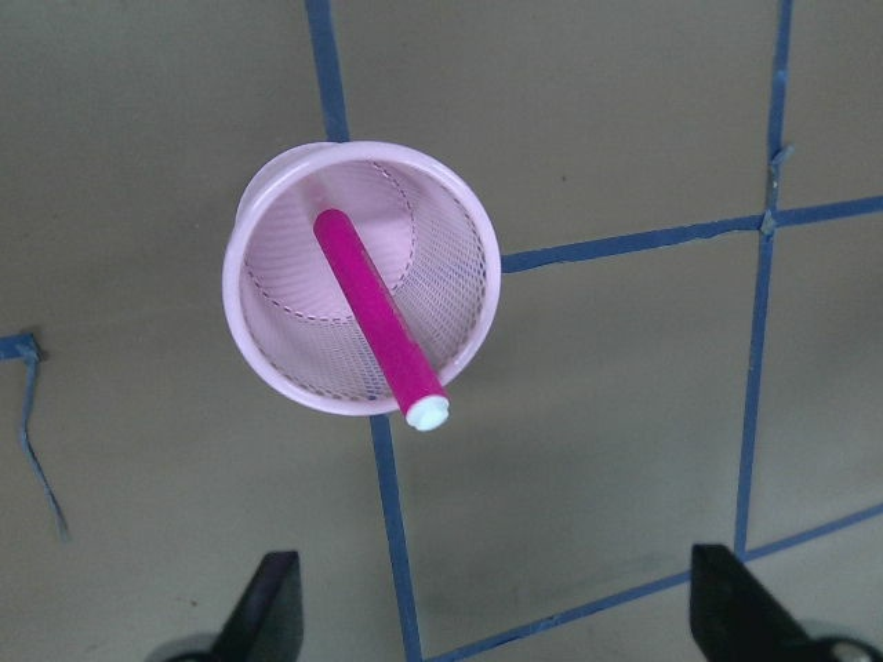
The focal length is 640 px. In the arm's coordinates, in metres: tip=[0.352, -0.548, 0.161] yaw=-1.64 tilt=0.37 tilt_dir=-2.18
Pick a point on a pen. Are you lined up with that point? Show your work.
Pen: at (377, 319)
Spot straight below the gripper: (358, 352)
Offset right in the picture: about -0.008 m, ignoring height (the point only appears right of the landing spot because of the viewpoint)
Offset up in the picture: about 0.042 m
Picture right, in the arm's axes = (cos(yaw), sin(yaw)) = (cos(-1.64), sin(-1.64)) = (-0.069, -0.998)
Picture up, in the arm's axes = (-sin(yaw), cos(yaw)) = (0.998, -0.069)
Move = offset right * picture right + offset up * picture up = -0.008 * (-0.069, -0.998) + 0.042 * (0.998, -0.069) = (0.042, 0.005) m
Target = tip + move = (0.352, -0.548) + (0.042, 0.005) = (0.394, -0.543) m
Length of the move = sqrt(0.042^2 + 0.005^2) = 0.042 m
Lined up (within 0.02 m)? 0.042 >= 0.02, so no
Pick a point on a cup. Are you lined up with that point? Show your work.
Cup: at (275, 363)
Spot straight below the gripper: (358, 352)
Offset right in the picture: about -0.043 m
Offset up in the picture: about 0.031 m
Picture right, in the arm's axes = (cos(yaw), sin(yaw)) = (cos(-1.64), sin(-1.64)) = (-0.069, -0.998)
Picture up, in the arm's axes = (-sin(yaw), cos(yaw)) = (0.998, -0.069)
Move = offset right * picture right + offset up * picture up = -0.043 * (-0.069, -0.998) + 0.031 * (0.998, -0.069) = (0.034, 0.041) m
Target = tip + move = (0.352, -0.548) + (0.034, 0.041) = (0.386, -0.507) m
Length of the move = sqrt(0.034^2 + 0.041^2) = 0.053 m
Lined up (within 0.02 m)? 0.053 >= 0.02, so no
